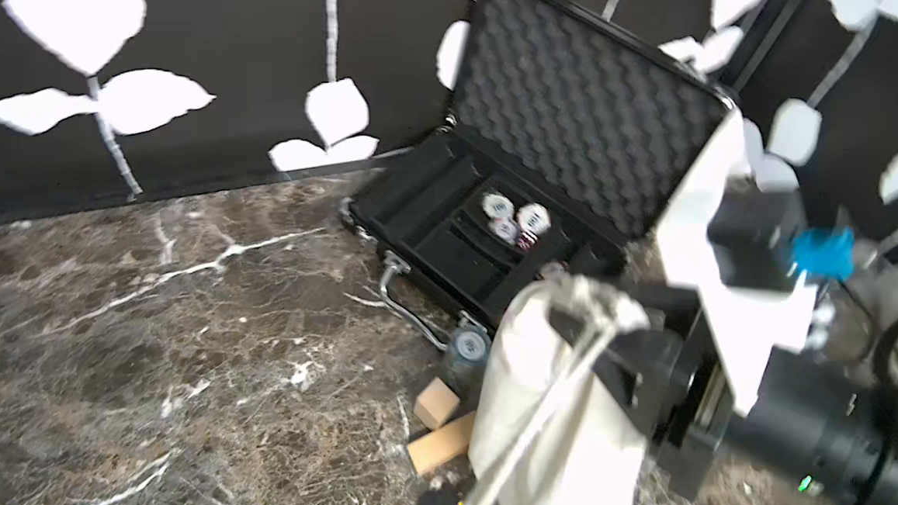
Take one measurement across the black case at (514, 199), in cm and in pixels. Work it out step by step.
Physical size ≈ 32.6 cm
Opposite edges: (449, 310), (617, 28)
Size in pixels = √((617 − 449)² + (310 − 28)²) = 328 px
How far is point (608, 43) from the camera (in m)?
0.546
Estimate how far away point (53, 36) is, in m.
0.476
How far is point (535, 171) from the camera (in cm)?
68.5
